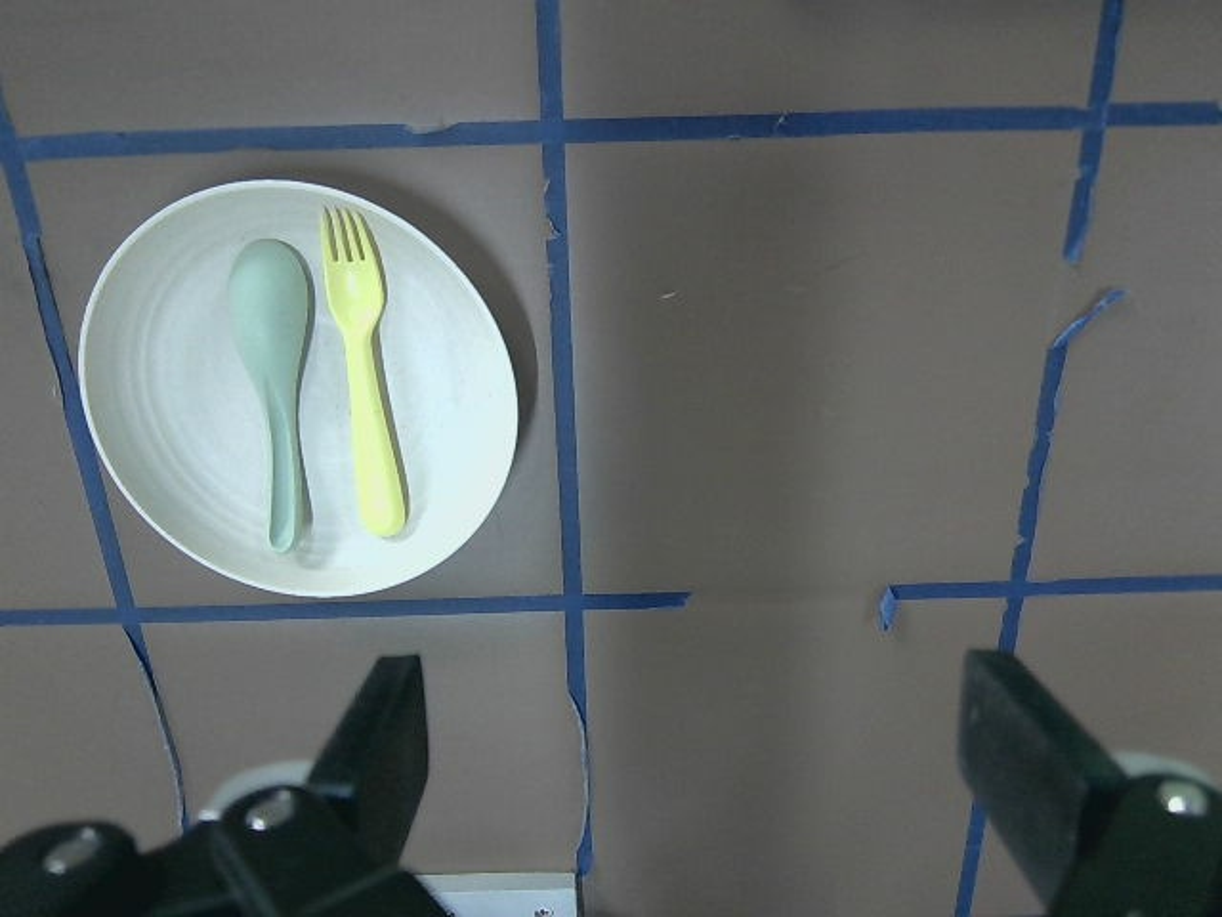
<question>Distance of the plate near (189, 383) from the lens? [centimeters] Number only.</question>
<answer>42.8</answer>
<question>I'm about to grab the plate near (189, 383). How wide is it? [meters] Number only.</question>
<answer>0.199</answer>
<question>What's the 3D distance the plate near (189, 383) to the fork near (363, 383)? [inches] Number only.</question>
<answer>3.4</answer>
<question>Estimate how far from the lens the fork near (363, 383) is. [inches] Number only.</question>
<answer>16.6</answer>
